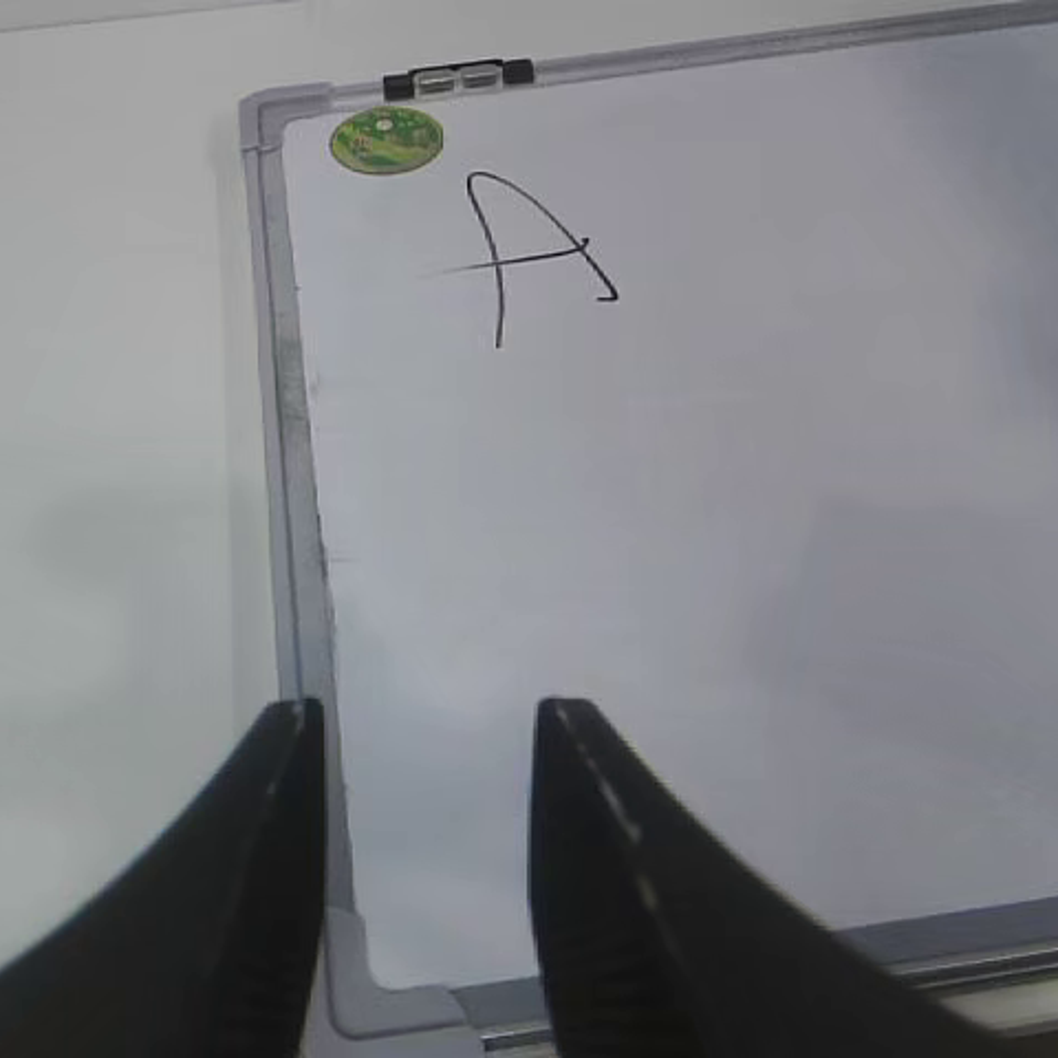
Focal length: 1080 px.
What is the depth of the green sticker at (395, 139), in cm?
54.0
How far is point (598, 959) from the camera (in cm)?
8.5
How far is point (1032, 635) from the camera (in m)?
0.355
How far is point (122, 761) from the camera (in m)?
0.343
